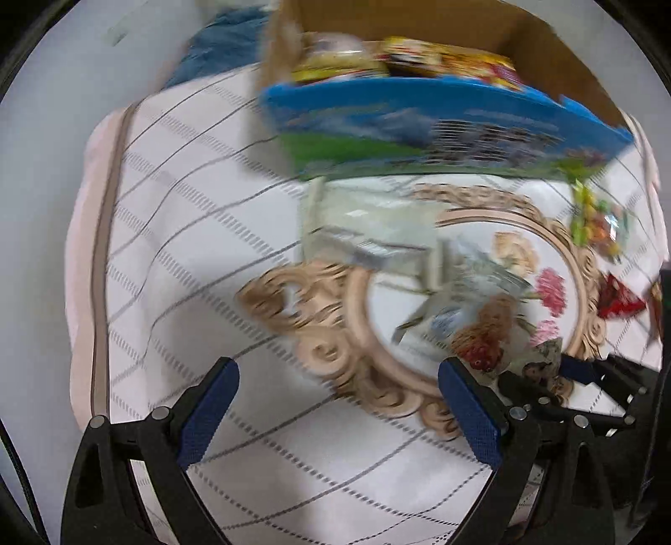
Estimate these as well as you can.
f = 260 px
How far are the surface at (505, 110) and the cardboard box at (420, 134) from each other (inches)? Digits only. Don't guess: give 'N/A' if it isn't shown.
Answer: 2.6
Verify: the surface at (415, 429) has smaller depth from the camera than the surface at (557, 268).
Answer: Yes.
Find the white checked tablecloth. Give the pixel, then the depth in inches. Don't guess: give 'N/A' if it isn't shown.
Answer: (189, 252), 7.2 inches
